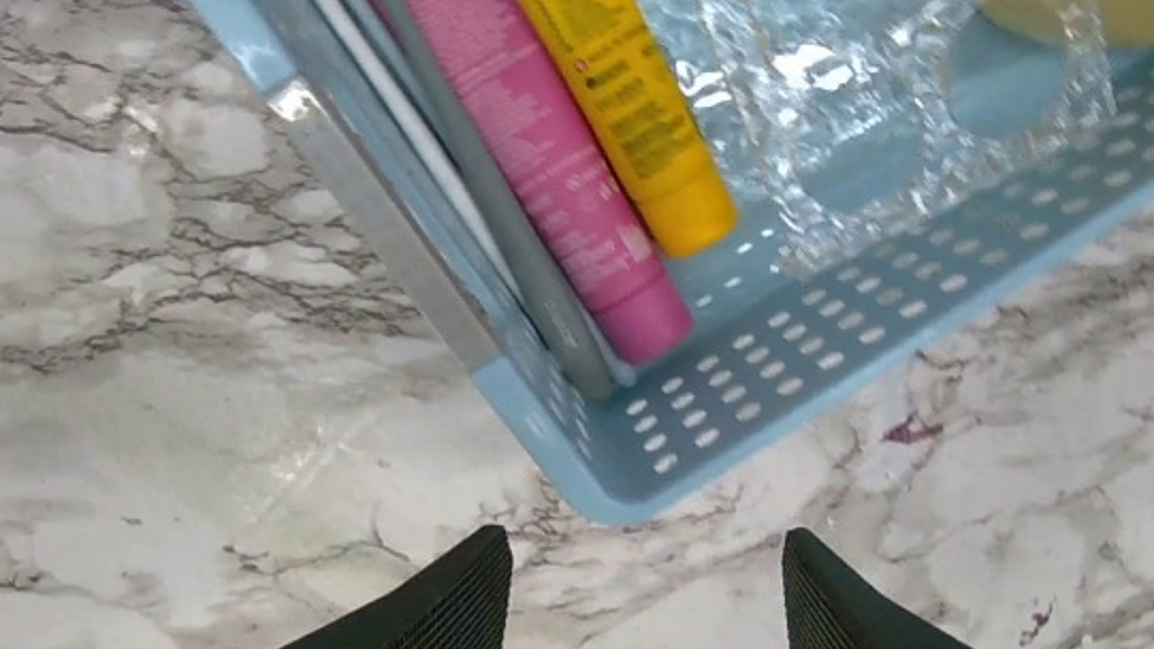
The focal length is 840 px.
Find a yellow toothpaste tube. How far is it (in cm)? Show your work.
Location: (602, 80)
Edges: (572, 93), (657, 44)
Apparent size = sqrt((657 - 572)**2 + (93 - 44)**2) = 98 px
Physical size ~ 3.0 cm
Depth = focal length * physical size / apparent size = 840 * 3.0 / 98 = 25.7 cm
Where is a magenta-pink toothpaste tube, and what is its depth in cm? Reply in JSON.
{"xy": [538, 144], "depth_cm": 25.9}
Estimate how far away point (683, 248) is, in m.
0.277
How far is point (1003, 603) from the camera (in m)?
0.400
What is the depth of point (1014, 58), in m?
0.304
